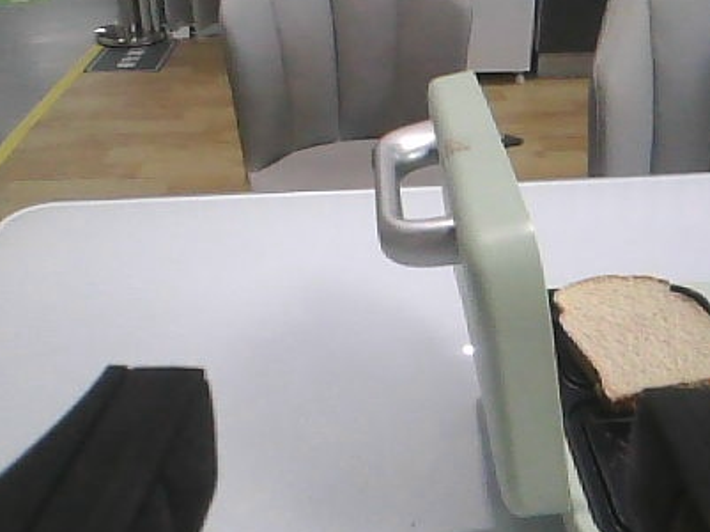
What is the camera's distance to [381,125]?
1.799 metres

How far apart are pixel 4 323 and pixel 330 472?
33.3 centimetres

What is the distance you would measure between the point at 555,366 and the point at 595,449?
0.547ft

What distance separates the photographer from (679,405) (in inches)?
4.02

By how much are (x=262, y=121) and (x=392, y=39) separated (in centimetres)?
30.7

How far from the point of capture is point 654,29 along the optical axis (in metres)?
1.318

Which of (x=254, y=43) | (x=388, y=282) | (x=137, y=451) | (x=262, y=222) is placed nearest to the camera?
(x=137, y=451)

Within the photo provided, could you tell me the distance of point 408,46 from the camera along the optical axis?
5.592 ft

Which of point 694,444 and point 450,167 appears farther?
point 450,167

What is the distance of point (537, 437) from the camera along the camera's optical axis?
393 mm

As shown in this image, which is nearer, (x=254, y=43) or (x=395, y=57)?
(x=254, y=43)

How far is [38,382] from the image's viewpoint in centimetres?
68.4

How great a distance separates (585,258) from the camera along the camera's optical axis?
2.629 ft

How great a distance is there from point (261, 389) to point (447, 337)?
0.155 metres

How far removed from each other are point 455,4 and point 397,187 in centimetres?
126.2

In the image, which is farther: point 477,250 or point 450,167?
point 450,167

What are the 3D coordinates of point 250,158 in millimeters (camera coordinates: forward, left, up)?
(1685, 200, 206)

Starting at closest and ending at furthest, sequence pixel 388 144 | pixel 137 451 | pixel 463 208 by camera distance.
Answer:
pixel 137 451 < pixel 463 208 < pixel 388 144

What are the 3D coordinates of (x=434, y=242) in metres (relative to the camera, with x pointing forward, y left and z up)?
(0.401, -0.037, 0.011)

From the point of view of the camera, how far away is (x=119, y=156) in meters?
2.941

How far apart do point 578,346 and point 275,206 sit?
43.3 cm

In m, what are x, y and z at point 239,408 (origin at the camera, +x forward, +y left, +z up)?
(0.647, 0.083, -0.103)

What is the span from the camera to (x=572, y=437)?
51.9 centimetres
